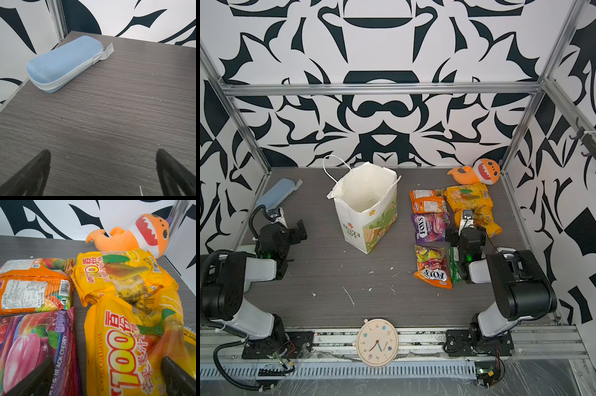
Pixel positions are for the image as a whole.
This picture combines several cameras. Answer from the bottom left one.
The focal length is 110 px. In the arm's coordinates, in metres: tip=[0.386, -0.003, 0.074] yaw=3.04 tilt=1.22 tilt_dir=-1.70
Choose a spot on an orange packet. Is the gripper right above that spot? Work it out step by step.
Orange packet: pixel (23, 288)
Where the gripper would land: (107, 361)
Offset right in the picture ≈ -0.134 m
Offset up in the picture ≈ 0.106 m
Picture right, in the arm's axes = (cos(yaw), sin(yaw)) = (cos(3.04), sin(3.04)) = (-0.995, 0.101)
Picture up, in the arm's axes = (-sin(yaw), cos(yaw)) = (-0.101, -0.995)
Move = offset right × picture right + offset up × picture up = -0.134 × (-0.995, 0.101) + 0.106 × (-0.101, -0.995) = (0.123, -0.119) m
New position = tip + move = (0.386, -0.003) + (0.123, -0.119) = (0.509, -0.122) m
Length of the move = √(0.123² + (-0.119)²) = 0.171 m
Lined up (within 0.02 m)? 0.171 ≥ 0.02, so no
